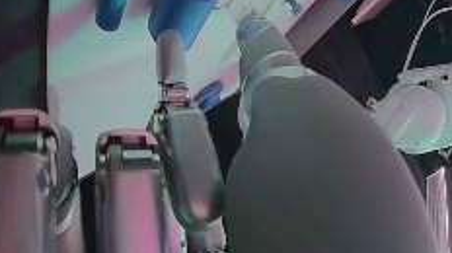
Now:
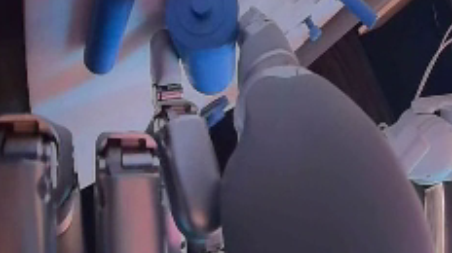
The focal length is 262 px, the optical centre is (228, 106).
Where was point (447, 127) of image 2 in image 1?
[431, 95]
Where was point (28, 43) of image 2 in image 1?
[51, 4]
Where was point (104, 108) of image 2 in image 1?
[108, 76]
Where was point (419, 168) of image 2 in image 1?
[406, 135]
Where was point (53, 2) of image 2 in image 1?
out of view
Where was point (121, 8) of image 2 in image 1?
out of view
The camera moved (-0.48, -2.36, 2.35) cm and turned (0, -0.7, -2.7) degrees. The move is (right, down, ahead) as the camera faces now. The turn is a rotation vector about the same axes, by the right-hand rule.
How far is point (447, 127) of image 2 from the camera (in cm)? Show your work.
Match in image 1: (431, 95)
Lens distortion: too large to triangulate
Depth ≈ 30.4 cm
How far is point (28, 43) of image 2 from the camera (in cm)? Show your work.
Match in image 1: (51, 4)
Lens distortion: too large to triangulate
Depth ≈ 8.2 cm
